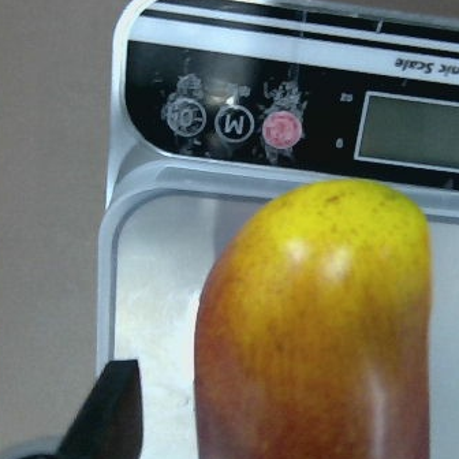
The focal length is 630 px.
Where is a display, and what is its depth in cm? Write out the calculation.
Pixel: (406, 130)
Opposite edges: (444, 168), (453, 103)
Apparent span = √((453 - 444)² + (168 - 103)²) = 66 px
Physical span ≈ 2.0 cm
Distance from the camera = focal length × physical span / apparent span = 630 × 2.0 / 66 = 19.1 cm
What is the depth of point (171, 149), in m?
0.192
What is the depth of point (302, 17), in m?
0.179
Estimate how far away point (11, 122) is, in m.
0.207
